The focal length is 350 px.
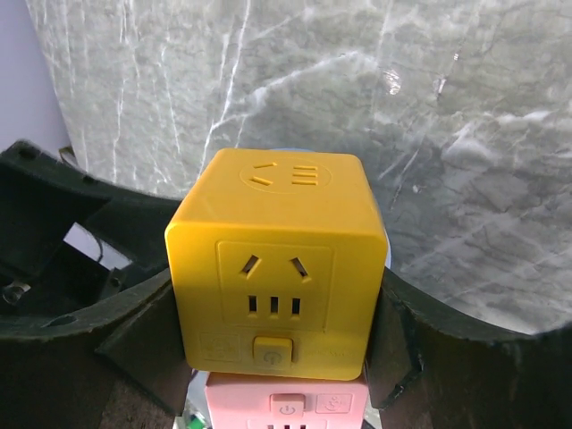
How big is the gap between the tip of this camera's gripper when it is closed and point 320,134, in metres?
0.100

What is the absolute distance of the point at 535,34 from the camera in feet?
0.432

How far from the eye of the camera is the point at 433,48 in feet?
0.514

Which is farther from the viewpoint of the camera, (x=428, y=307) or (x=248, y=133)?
(x=248, y=133)

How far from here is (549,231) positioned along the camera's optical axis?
0.522ft

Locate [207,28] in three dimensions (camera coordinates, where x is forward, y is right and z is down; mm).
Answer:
(243, -59, -128)

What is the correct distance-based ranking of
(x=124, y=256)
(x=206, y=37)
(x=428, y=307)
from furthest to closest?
(x=206, y=37) > (x=124, y=256) > (x=428, y=307)

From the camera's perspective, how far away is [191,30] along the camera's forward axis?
254 mm

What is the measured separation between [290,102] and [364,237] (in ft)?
0.519

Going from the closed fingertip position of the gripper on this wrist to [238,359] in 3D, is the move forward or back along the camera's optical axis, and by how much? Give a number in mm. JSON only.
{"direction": "back", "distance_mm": 40}

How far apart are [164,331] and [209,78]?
0.711 feet

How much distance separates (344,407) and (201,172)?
0.849 ft

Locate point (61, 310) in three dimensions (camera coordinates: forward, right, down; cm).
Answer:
(19.2, -12.8, 5.4)

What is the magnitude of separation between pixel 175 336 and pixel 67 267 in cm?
13.9

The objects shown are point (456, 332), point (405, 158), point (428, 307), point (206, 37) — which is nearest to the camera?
point (456, 332)

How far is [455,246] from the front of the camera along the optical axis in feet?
0.634

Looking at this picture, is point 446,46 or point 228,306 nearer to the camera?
point 228,306

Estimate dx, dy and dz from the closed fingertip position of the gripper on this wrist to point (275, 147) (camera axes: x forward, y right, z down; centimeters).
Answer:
(10.2, -0.7, -6.5)

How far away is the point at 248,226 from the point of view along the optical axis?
8.8 cm

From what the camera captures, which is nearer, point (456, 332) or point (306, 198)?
point (456, 332)

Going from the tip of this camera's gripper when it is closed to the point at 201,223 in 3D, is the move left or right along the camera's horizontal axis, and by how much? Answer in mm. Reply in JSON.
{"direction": "left", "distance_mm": 18}

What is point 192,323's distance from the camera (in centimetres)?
10.3

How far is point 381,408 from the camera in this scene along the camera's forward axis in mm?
97

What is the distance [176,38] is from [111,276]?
0.183 m

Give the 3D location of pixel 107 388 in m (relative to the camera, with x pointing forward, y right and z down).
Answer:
(0.069, -0.037, 0.035)

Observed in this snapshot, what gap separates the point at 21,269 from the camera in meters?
0.174

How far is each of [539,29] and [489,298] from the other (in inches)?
5.28
